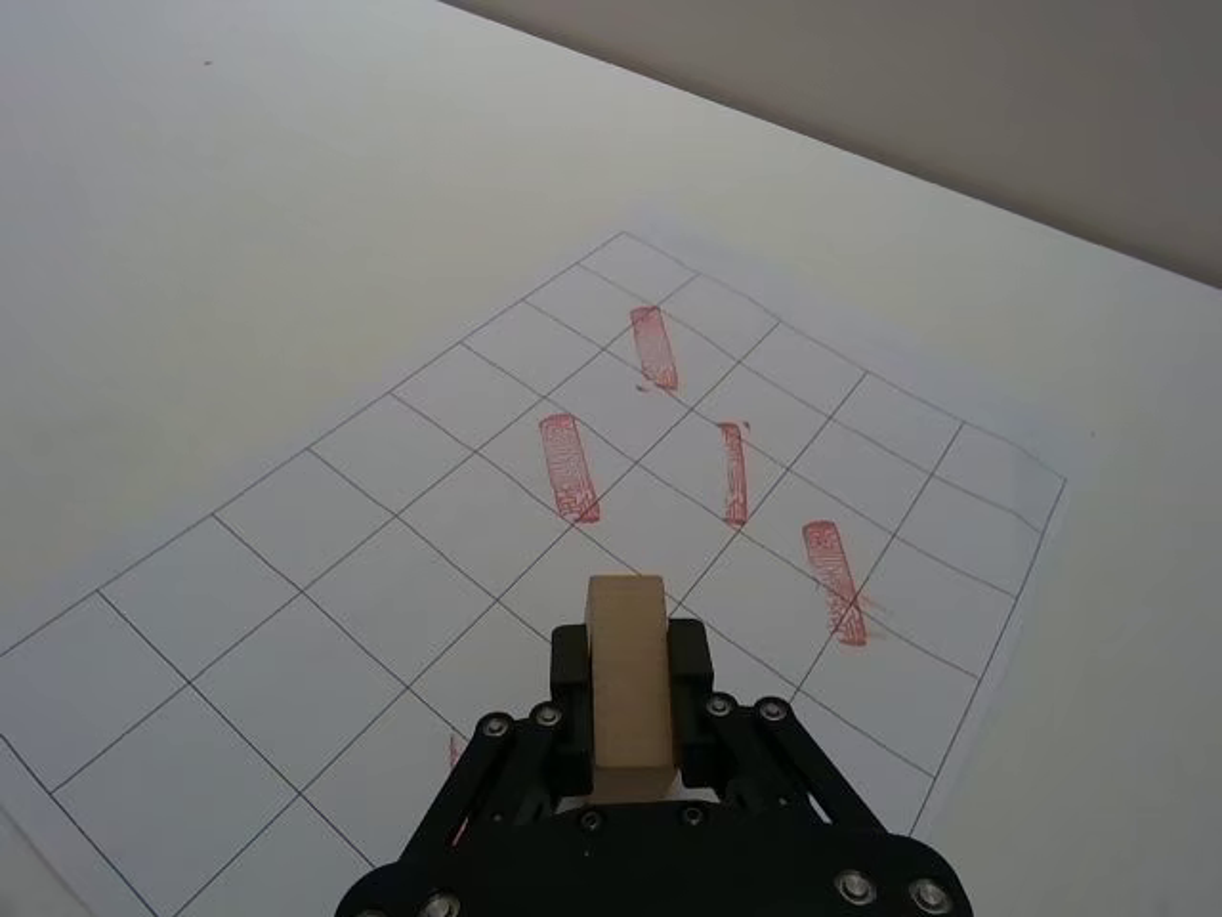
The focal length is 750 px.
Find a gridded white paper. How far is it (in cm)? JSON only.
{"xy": [235, 726], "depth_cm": 19.2}
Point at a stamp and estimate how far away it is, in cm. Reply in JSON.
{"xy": [569, 478], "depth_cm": 24.0}
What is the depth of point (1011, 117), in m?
0.367
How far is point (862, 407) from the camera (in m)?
0.262
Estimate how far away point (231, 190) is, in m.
0.286
